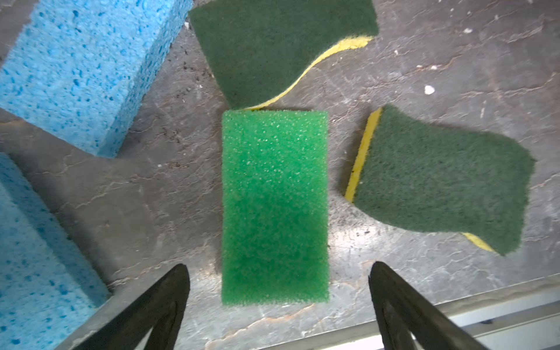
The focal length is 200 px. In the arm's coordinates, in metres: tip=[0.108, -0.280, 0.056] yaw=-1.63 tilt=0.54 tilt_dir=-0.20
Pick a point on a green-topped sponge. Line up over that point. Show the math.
Green-topped sponge: pixel (275, 257)
Going straight down, the gripper lands at: (276, 257)
Gap right in the picture ≈ -0.001 m
Gap up in the picture ≈ 0.000 m
Picture right, in the arm's axes = (cos(yaw), sin(yaw)) = (cos(-1.63), sin(-1.63)) = (-0.059, -0.998)
Picture up, in the arm's axes = (-sin(yaw), cos(yaw)) = (0.998, -0.059)
Move = gap right · picture right + gap up · picture up = -0.001 · (-0.059, -0.998) + 0.000 · (0.998, -0.059) = (0.000, 0.001) m
Target = tip + move = (0.108, -0.280) + (0.000, 0.001) = (0.108, -0.279) m
Distance to move = √(0.000² + 0.001²) = 0.001 m
Lined up already (within 0.02 m)? 0.001 < 0.02, so yes
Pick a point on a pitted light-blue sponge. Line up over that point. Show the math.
Pitted light-blue sponge: pixel (86, 56)
Going straight down, the gripper lands at: (276, 257)
Gap right in the picture ≈ -0.120 m
Gap up in the picture ≈ 0.118 m
Picture right, in the arm's axes = (cos(yaw), sin(yaw)) = (cos(-1.63), sin(-1.63)) = (-0.059, -0.998)
Picture up, in the arm's axes = (-sin(yaw), cos(yaw)) = (0.998, -0.059)
Move = gap right · picture right + gap up · picture up = -0.120 · (-0.059, -0.998) + 0.118 · (0.998, -0.059) = (0.125, 0.113) m
Target = tip + move = (0.108, -0.280) + (0.125, 0.113) = (0.233, -0.167) m
Distance to move = √(0.125² + 0.113²) = 0.169 m
Lined up already (within 0.02 m)? 0.169 ≥ 0.02, so no
